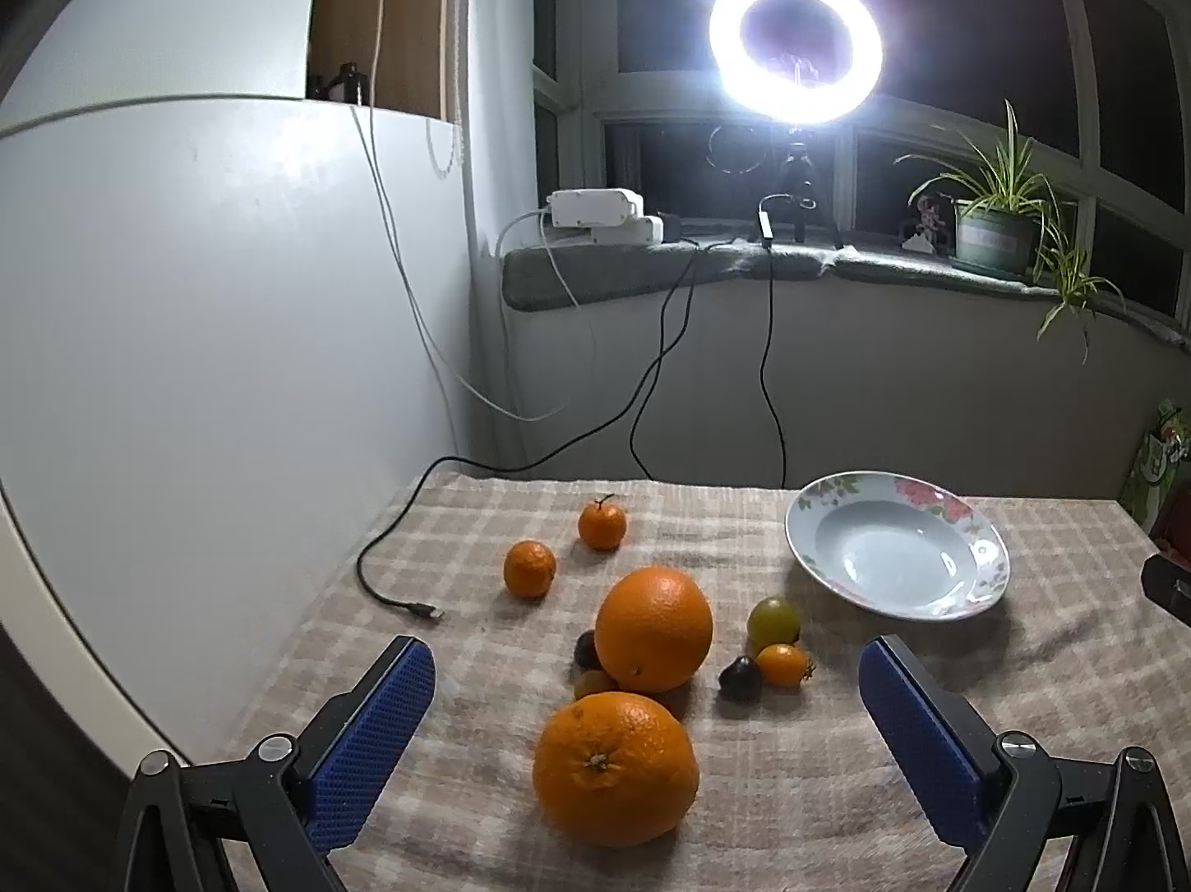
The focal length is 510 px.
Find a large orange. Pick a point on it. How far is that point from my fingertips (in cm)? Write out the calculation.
Where the fingertips would meet: pixel (648, 624), depth ≈ 13.1 cm
Large orange: pixel (655, 619), depth ≈ 25.4 cm
Ahead = object depth − fingertip depth = 25.4 − 13.1 = 12.3 cm
Right of the fingertips ≈ 0.4 cm
Down from the fingertips ≈ 3.0 cm
Distance = √(ahead² + right² + down²) = √(12.3² + 0.4² + 3.0²) = 12.7 cm
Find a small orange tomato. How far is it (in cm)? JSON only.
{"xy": [782, 664], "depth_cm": 27.2}
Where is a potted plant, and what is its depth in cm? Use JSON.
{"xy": [1007, 208], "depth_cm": 52.2}
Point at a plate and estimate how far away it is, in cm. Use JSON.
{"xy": [897, 544], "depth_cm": 37.3}
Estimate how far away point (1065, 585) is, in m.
0.323
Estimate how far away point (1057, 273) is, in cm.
43.7
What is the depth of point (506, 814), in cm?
21.0
